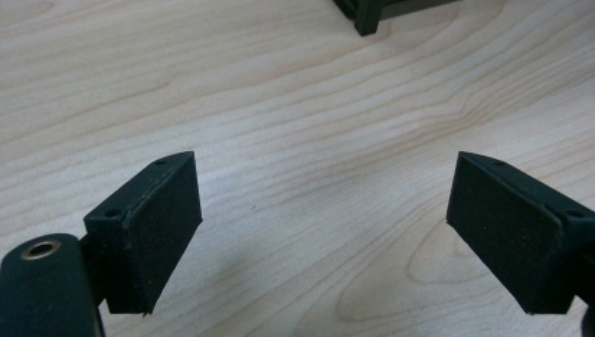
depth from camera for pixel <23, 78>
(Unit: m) Approximately 0.156 m
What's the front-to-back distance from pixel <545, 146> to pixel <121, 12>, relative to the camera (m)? Approximately 0.041 m
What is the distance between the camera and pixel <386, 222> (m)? Approximately 0.123 m
